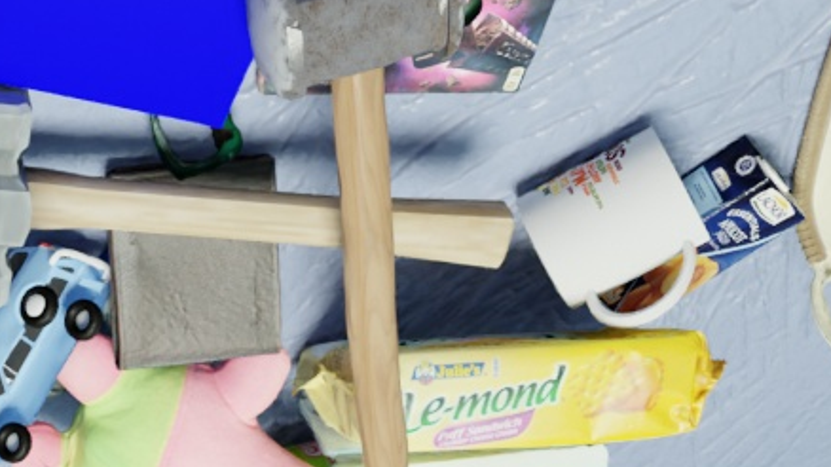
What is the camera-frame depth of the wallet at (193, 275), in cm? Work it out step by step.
Edges: (152, 159), (152, 367)
Real span across the view: about 11.8 cm
Span in pixels = 367 - 159 = 208 px
Focal length: about 1740 px
Depth = focal length * real span / span in pixels = 1740 * 11.8 / 208 = 98.7 cm
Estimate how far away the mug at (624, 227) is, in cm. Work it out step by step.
Edges: (575, 166), (656, 319)
Real span across the view: about 10.3 cm
Span in pixels = sqrt((656 - 575)^2 + (319 - 166)^2) = 173 px
Depth = focal length * real span / span in pixels = 1740 * 10.3 / 173 = 103.6 cm
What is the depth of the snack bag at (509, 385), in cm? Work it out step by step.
Edges: (293, 390), (722, 374)
Real span across the view: about 26.7 cm
Span in pixels = sqrt((722 - 293)^2 + (390 - 374)^2) = 429 px
Depth = focal length * real span / span in pixels = 1740 * 26.7 / 429 = 108.3 cm
